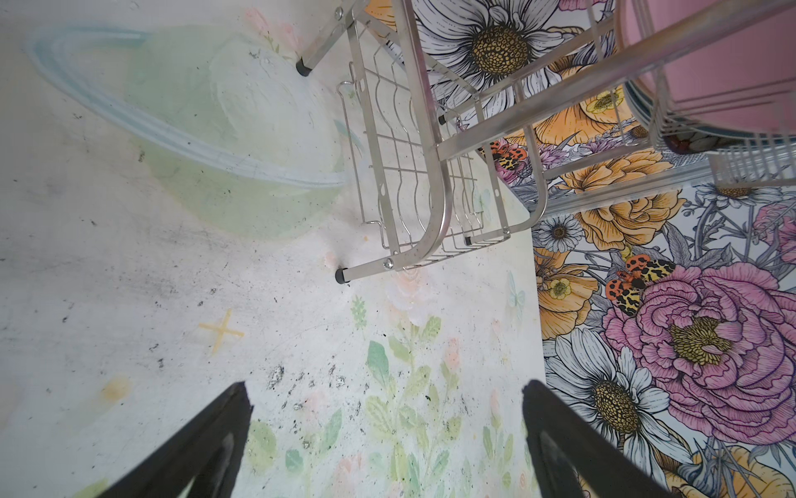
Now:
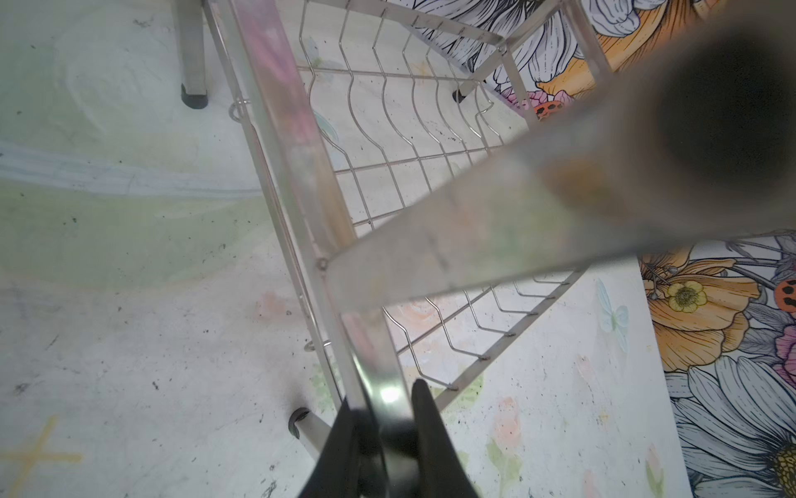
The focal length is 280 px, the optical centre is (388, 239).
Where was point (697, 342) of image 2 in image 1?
[562, 319]
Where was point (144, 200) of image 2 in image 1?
[262, 183]
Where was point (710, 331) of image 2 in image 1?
[570, 312]
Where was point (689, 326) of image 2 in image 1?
[559, 308]
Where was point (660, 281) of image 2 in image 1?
[546, 278]
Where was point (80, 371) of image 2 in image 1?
[239, 285]
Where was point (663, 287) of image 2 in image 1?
[547, 282]
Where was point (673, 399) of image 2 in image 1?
[545, 357]
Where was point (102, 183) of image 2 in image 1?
[241, 169]
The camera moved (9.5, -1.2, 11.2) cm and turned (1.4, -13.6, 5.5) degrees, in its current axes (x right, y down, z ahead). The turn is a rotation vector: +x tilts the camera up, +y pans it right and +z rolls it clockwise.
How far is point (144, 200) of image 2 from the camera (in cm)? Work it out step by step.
In image 1: (262, 183)
Lens distortion: small
Corrected for the turn = (262, 183) rotated by (-1.4, 13.6, -5.5) degrees = (332, 202)
Shift in x = 332 − 144 = 188 px
Pixels from centre = 332 − 388 = -56 px
Depth = (focal length × move right − pixels from centre × move ahead) ÷ shift = (280 × 9.5 − (-56) × 11.2) ÷ 188 = (2660 − (-627.2)) ÷ 188 = 3287.2 ÷ 188 = 17.5 cm
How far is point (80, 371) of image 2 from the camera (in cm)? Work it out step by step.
In image 1: (239, 285)
Lens distortion: small, but non-square pixels can throw off triangulation
Depth by eye ≈ 14.1 cm
